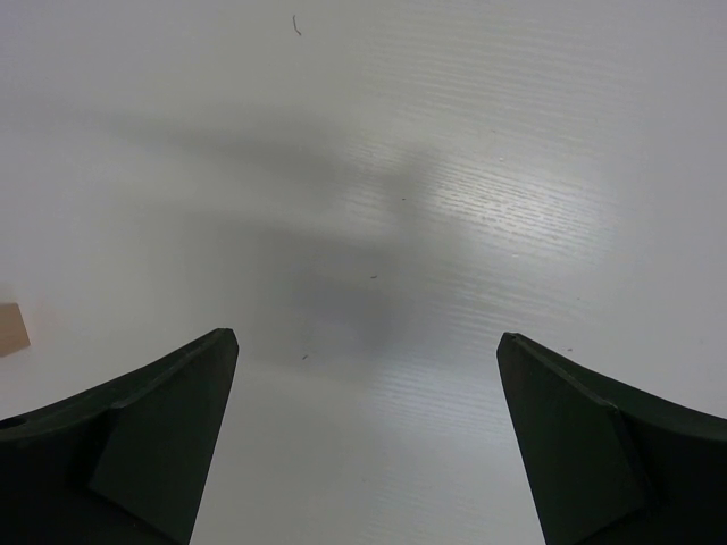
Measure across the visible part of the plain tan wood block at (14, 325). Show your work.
Physical size ~ 3.2 cm
Edges: (14, 303), (14, 351)
Size in the image = 351 - 303 = 48 px
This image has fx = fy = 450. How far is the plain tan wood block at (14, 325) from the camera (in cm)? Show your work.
Depth = focal length * physical size / size in the image = 450 * 3.2 / 48 = 30.0 cm
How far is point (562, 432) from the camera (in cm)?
9.9
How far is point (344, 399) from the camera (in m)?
0.283
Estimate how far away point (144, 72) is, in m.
0.251
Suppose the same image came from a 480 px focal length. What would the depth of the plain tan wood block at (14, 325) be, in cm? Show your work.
Depth = focal length * physical size / size in the image = 480 * 3.2 / 48 = 32.0 cm
